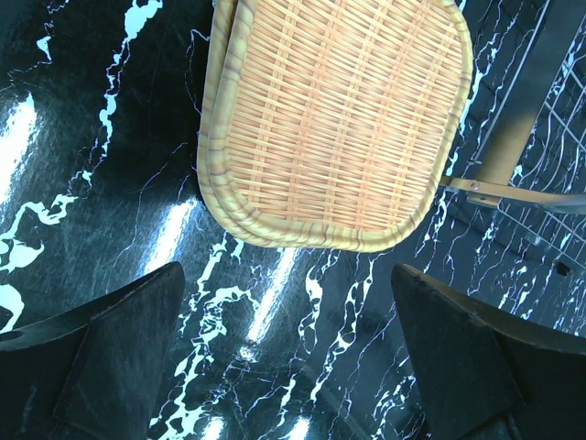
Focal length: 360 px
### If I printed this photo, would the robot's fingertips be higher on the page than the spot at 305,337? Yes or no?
yes

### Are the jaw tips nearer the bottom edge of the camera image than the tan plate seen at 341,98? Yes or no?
yes

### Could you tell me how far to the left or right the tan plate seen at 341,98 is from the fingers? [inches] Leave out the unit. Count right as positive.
1.4

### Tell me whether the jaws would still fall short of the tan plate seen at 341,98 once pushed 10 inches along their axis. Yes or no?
no

